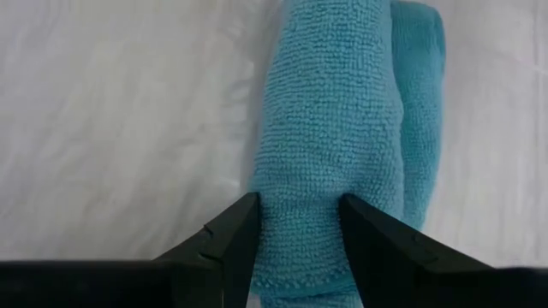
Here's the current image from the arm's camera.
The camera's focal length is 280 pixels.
Prompt: Is the cloth at (x=330, y=145) less than 59 millimetres out from the lens? Return a boolean.
Response: false

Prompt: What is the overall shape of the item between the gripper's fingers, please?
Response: Long and roughly rectangular, with rounded folds

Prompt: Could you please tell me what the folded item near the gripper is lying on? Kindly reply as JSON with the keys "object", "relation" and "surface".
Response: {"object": "folded blue towel", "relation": "on", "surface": "white surface"}

Prompt: Let me know the depth of the spot at (x=459, y=34). In millimeters, please.
Response: 178 millimetres

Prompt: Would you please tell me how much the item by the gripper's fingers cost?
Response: I'm afraid I can't tell its price from the photo.

